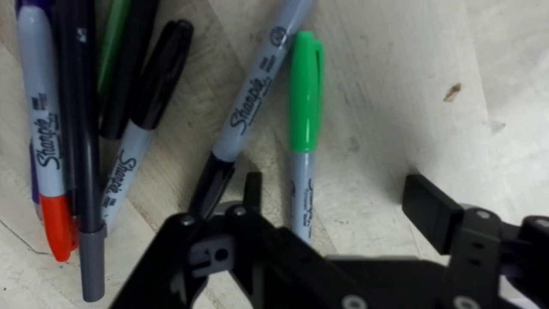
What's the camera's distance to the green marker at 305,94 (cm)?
13.0 centimetres
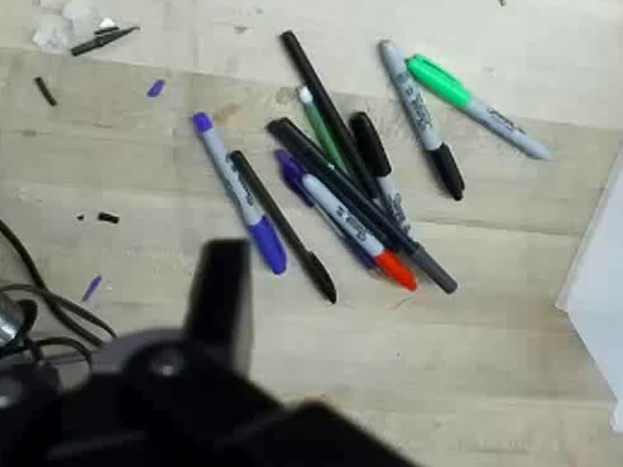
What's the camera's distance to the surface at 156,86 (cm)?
58.3 centimetres
